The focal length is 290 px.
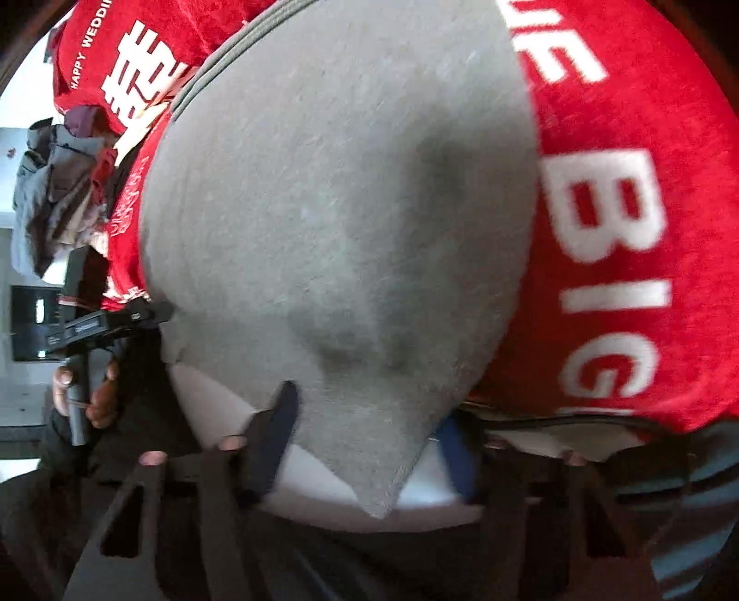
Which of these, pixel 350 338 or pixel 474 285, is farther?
pixel 350 338

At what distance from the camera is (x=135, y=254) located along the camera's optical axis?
34.7 centimetres

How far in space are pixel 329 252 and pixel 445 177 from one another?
6.3 cm

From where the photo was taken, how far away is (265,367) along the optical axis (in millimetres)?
183

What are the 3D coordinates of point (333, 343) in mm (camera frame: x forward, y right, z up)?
(148, -15, -14)

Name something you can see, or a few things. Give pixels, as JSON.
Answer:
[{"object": "red cloth", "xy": [646, 139]}]

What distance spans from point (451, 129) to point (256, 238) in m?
0.123

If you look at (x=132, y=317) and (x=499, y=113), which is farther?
(x=132, y=317)

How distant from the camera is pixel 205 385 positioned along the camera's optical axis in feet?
0.799

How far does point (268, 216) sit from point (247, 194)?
27 millimetres

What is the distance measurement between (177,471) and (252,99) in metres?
0.223

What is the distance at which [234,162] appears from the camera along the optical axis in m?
0.161

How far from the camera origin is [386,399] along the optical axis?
136 mm

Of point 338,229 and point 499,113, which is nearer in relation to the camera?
point 499,113

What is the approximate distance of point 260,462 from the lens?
7.3 cm

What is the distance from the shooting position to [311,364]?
0.160 meters

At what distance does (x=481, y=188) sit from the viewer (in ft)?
0.315

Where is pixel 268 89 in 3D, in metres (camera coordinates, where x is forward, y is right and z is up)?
(0.141, -0.065, 0.156)
